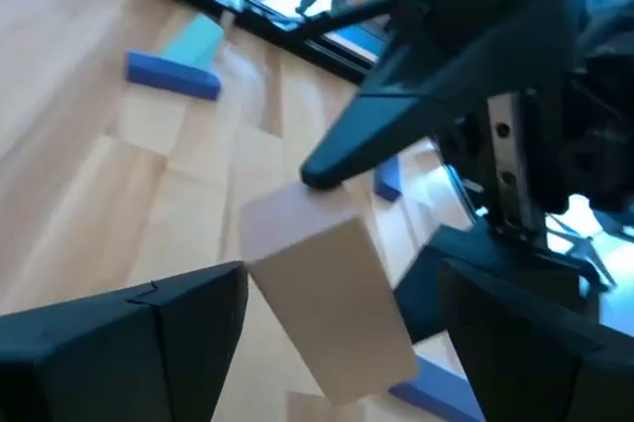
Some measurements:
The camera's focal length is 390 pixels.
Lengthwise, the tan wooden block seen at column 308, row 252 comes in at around 7.0 cm.
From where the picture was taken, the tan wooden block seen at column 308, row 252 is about 9.7 cm away.
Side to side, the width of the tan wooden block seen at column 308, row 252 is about 3.1 cm.
